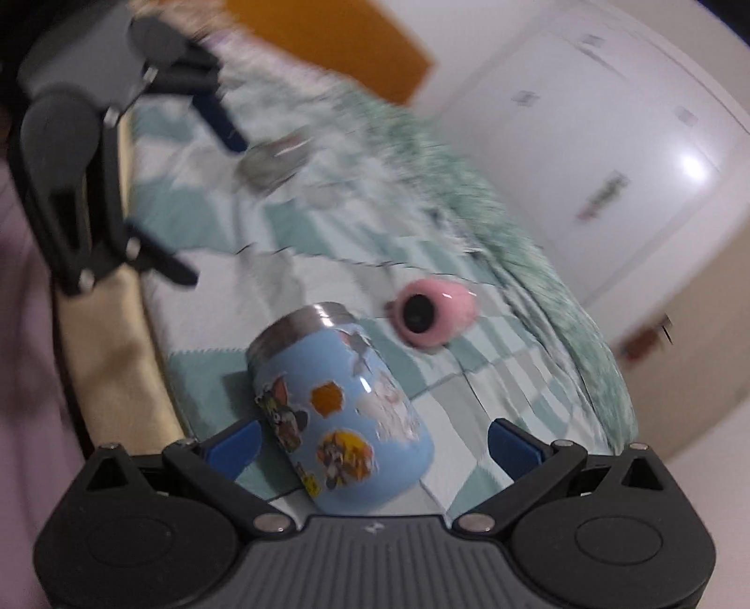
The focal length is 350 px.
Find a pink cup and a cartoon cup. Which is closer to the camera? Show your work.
Pink cup: pixel (433, 309), depth ~ 38.9 cm
Cartoon cup: pixel (355, 441), depth ~ 17.0 cm
Depths: 17.0 < 38.9
Answer: cartoon cup
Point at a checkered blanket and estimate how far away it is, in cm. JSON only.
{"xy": [347, 231], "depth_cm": 49.1}
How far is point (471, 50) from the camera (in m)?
1.702
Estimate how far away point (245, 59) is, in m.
0.770
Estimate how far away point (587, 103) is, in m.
1.565
